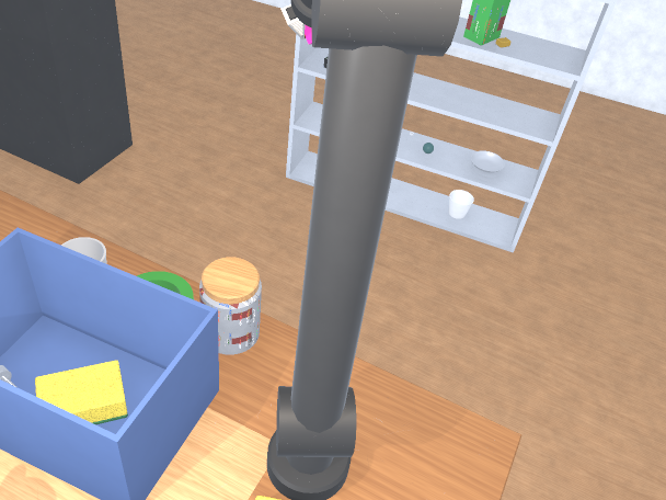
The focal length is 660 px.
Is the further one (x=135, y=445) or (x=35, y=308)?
(x=35, y=308)

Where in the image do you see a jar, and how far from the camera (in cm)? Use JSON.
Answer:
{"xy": [233, 302], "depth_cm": 89.0}

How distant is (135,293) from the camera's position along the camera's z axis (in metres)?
0.84

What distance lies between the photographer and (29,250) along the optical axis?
884mm

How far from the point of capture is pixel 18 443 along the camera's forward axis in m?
0.79

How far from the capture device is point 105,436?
67.2 centimetres

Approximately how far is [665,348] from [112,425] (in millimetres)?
1882

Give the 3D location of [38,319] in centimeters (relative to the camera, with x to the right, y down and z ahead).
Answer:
(-43.2, 10.2, 97.4)

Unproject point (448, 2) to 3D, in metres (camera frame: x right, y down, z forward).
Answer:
(0.071, -0.152, 0.409)

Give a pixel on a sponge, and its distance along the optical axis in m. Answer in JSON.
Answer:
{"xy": [87, 391], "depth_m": 0.850}

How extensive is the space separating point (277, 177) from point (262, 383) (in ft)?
5.62

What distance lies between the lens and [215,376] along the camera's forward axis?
0.89 meters

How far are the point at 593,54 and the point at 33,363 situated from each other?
65.12 inches

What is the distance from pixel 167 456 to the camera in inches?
32.30

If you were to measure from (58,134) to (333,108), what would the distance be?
2.07 metres

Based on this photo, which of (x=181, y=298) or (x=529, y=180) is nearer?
(x=181, y=298)

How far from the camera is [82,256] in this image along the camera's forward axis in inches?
33.38

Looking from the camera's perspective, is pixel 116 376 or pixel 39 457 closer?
pixel 39 457

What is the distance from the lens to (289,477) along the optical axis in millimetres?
805
